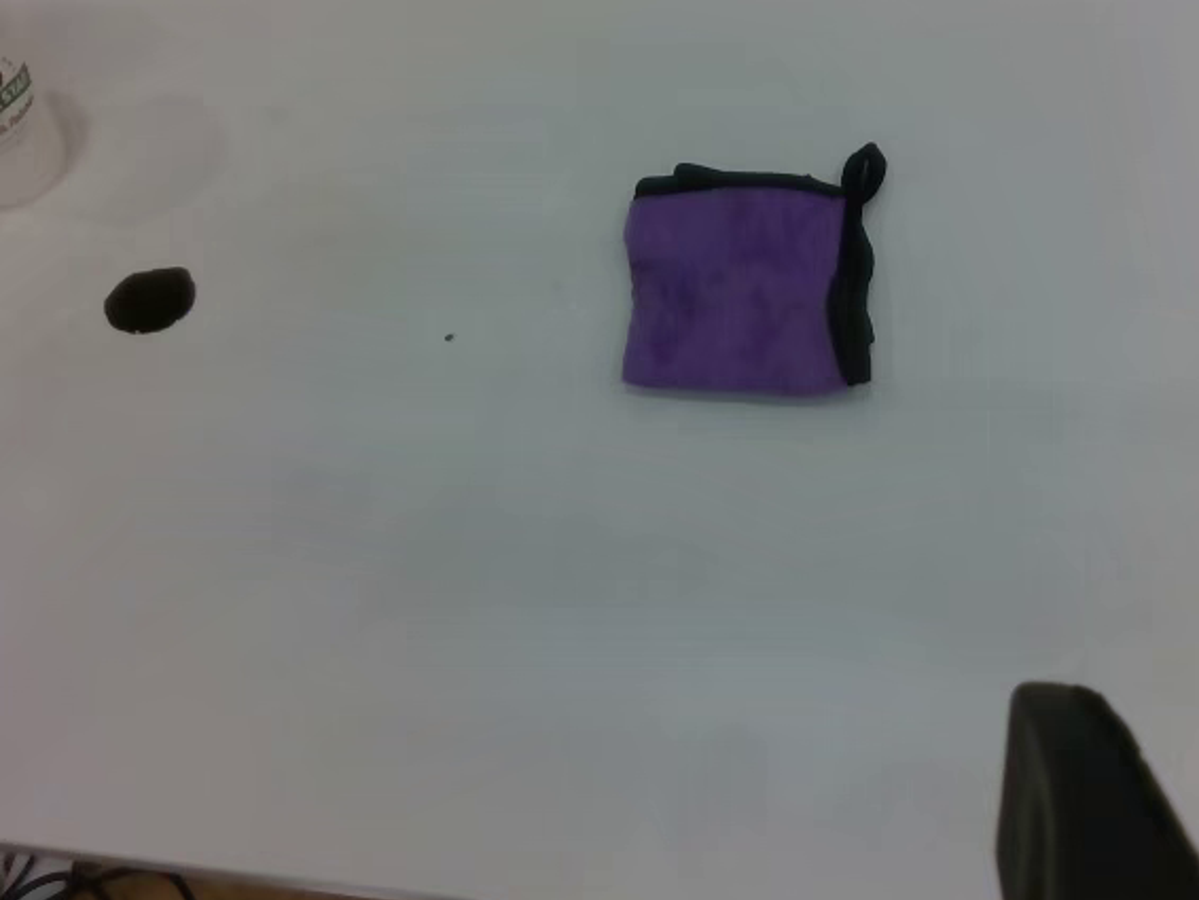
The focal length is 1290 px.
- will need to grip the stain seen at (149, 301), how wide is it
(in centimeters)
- 4.4 centimeters
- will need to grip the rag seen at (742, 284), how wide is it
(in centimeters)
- 11.2 centimeters
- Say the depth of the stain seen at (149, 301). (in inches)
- 24.5 inches
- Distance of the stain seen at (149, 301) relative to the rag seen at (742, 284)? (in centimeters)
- 28.6 centimeters
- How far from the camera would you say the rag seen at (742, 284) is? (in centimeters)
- 58.3 centimeters
